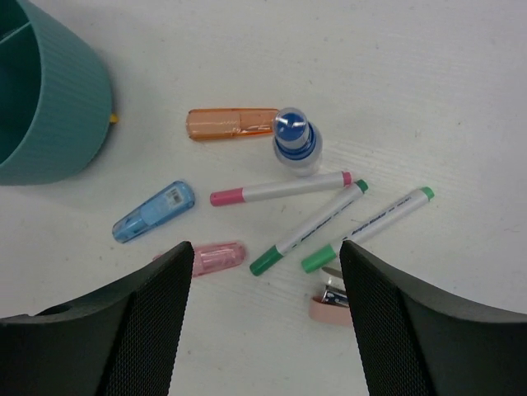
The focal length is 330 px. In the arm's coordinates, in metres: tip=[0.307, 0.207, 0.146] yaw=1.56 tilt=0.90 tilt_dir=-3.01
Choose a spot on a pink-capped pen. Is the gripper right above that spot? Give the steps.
Pink-capped pen: pixel (280, 188)
Where the gripper would land: (294, 224)
Error right in the picture ~ -0.011 m
Error up in the picture ~ 0.032 m
Picture right, in the arm's axes = (cos(yaw), sin(yaw)) = (cos(1.56), sin(1.56)) = (0.011, 1.000)
Picture up, in the arm's axes = (-sin(yaw), cos(yaw)) = (-1.000, 0.011)
Move = error right * picture right + error up * picture up = -0.011 * (0.011, 1.000) + 0.032 * (-1.000, 0.011) = (-0.032, -0.011) m
Target = tip + move = (0.307, 0.207) + (-0.032, -0.011) = (0.275, 0.196) m
Length of the move = sqrt((-0.032)**2 + (-0.011)**2) = 0.034 m
Lined up (within 0.02 m)? 0.034 >= 0.02, so no
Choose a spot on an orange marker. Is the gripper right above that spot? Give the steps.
Orange marker: pixel (232, 124)
Where the gripper would land: (294, 224)
Error right in the picture ~ -0.052 m
Error up in the picture ~ 0.086 m
Picture right, in the arm's axes = (cos(yaw), sin(yaw)) = (cos(1.56), sin(1.56)) = (0.011, 1.000)
Picture up, in the arm's axes = (-sin(yaw), cos(yaw)) = (-1.000, 0.011)
Move = error right * picture right + error up * picture up = -0.052 * (0.011, 1.000) + 0.086 * (-1.000, 0.011) = (-0.087, -0.051) m
Target = tip + move = (0.307, 0.207) + (-0.087, -0.051) = (0.220, 0.156) m
Length of the move = sqrt((-0.087)**2 + (-0.051)**2) = 0.101 m
Lined up (within 0.02 m)? 0.101 >= 0.02, so no
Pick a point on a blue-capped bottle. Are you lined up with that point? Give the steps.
Blue-capped bottle: pixel (295, 140)
Where the gripper would land: (294, 224)
Error right in the picture ~ 0.011 m
Error up in the picture ~ 0.049 m
Picture right, in the arm's axes = (cos(yaw), sin(yaw)) = (cos(1.56), sin(1.56)) = (0.011, 1.000)
Picture up, in the arm's axes = (-sin(yaw), cos(yaw)) = (-1.000, 0.011)
Move = error right * picture right + error up * picture up = 0.011 * (0.011, 1.000) + 0.049 * (-1.000, 0.011) = (-0.049, 0.012) m
Target = tip + move = (0.307, 0.207) + (-0.049, 0.012) = (0.258, 0.219) m
Length of the move = sqrt((-0.049)**2 + 0.012**2) = 0.050 m
Lined up (within 0.02 m)? 0.050 >= 0.02, so no
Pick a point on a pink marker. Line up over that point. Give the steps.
Pink marker: pixel (216, 257)
Where the gripper would land: (294, 224)
Error right in the picture ~ -0.067 m
Error up in the picture ~ -0.029 m
Picture right, in the arm's axes = (cos(yaw), sin(yaw)) = (cos(1.56), sin(1.56)) = (0.011, 1.000)
Picture up, in the arm's axes = (-sin(yaw), cos(yaw)) = (-1.000, 0.011)
Move = error right * picture right + error up * picture up = -0.067 * (0.011, 1.000) + (-0.029) * (-1.000, 0.011) = (0.028, -0.067) m
Target = tip + move = (0.307, 0.207) + (0.028, -0.067) = (0.335, 0.140) m
Length of the move = sqrt(0.028**2 + (-0.067)**2) = 0.073 m
Already lined up (within 0.02 m)? 0.073 >= 0.02, so no
